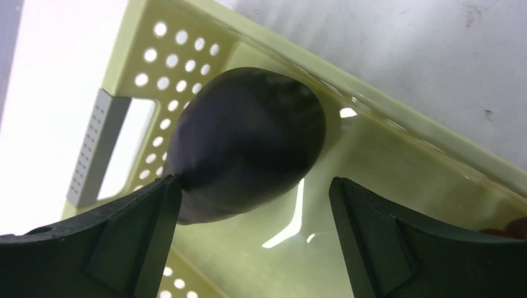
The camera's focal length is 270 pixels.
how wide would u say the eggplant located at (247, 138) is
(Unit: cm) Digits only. 9.2
